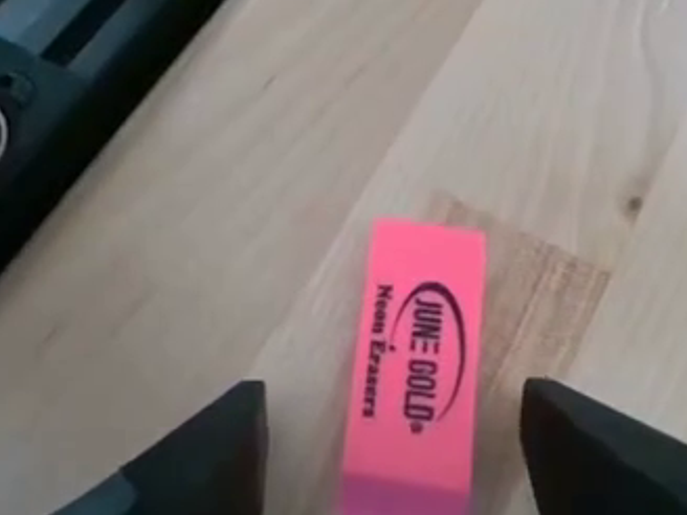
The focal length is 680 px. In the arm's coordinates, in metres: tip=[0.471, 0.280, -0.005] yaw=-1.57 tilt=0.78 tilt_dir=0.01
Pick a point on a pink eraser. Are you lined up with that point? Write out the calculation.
Pink eraser: at (419, 373)
Where the gripper would land, going straight down: (405, 416)
Offset right in the picture ~ 0.002 m
Offset up in the picture ~ 0.006 m
Picture right, in the arm's axes = (cos(yaw), sin(yaw)) = (cos(-1.57), sin(-1.57)) = (0.001, -1.000)
Picture up, in the arm's axes = (-sin(yaw), cos(yaw)) = (1.000, 0.001)
Move = offset right * picture right + offset up * picture up = 0.002 * (0.001, -1.000) + 0.006 * (1.000, 0.001) = (0.006, -0.002) m
Target = tip + move = (0.471, 0.280) + (0.006, -0.002) = (0.477, 0.278) m
Length of the move = sqrt(0.006**2 + (-0.002)**2) = 0.006 m
Lined up (within 0.02 m)? 0.006 < 0.02, so yes
